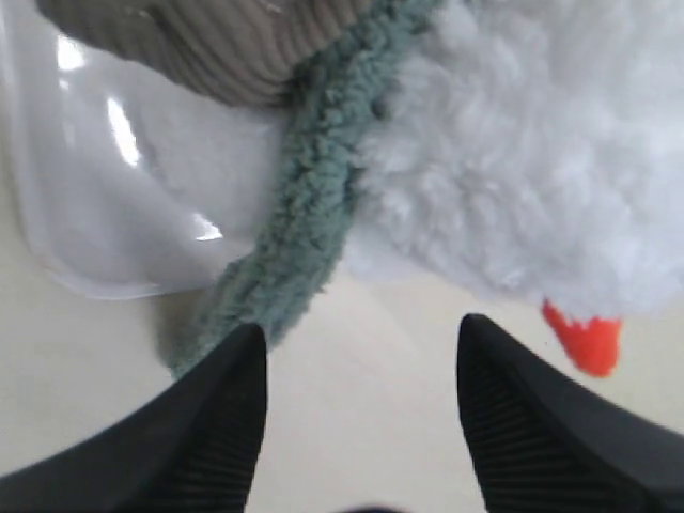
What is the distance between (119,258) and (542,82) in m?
0.193

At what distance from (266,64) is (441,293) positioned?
22.2 cm

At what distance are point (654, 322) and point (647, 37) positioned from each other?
40.5 cm

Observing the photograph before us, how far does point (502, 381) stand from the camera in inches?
3.55

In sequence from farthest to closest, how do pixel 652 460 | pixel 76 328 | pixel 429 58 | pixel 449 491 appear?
pixel 449 491 → pixel 76 328 → pixel 429 58 → pixel 652 460

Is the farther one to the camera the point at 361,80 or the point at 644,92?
the point at 361,80

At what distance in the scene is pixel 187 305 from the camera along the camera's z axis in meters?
0.254

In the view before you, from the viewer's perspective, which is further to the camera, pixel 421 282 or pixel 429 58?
pixel 421 282

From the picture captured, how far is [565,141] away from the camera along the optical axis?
0.108 metres

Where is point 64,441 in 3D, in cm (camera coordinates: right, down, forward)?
(-12.5, 9.4, 24.1)

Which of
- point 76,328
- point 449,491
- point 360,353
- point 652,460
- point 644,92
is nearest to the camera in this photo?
point 652,460

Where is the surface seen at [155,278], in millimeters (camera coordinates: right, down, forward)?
(-86, 20, 244)

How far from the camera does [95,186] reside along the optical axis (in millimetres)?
224

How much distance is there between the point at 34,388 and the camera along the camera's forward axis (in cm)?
23.1

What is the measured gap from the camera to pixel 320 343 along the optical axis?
0.961 feet

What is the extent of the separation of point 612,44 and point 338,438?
26.6 cm

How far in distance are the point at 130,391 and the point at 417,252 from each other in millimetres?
178

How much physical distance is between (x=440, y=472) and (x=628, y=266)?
0.286 metres

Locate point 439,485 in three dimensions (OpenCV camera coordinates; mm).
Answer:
(66, 168, 356)

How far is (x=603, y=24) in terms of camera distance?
4.03 inches

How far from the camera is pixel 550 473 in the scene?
7.0 cm

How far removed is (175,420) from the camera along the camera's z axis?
3.00 inches

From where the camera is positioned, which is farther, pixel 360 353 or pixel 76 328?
pixel 360 353
